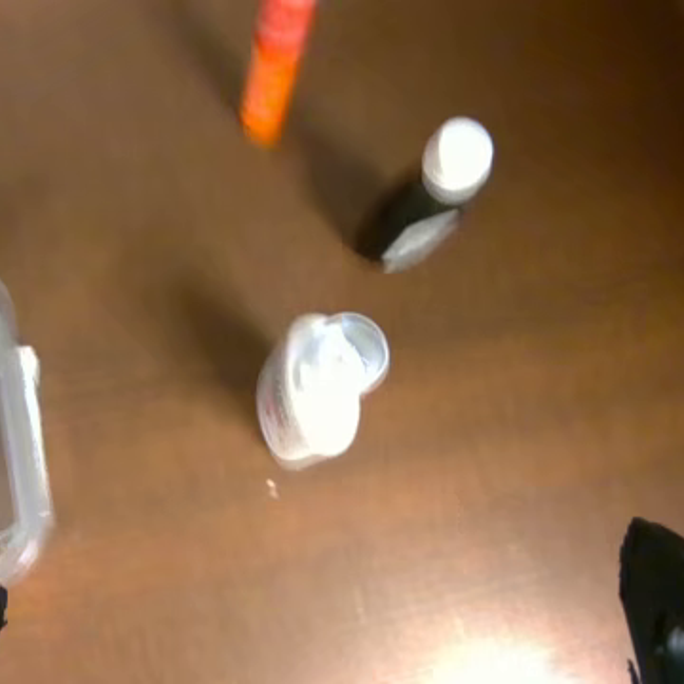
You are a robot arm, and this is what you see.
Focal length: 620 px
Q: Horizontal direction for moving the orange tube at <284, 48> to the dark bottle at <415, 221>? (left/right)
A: right
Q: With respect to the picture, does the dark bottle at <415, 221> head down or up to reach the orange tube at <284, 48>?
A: up
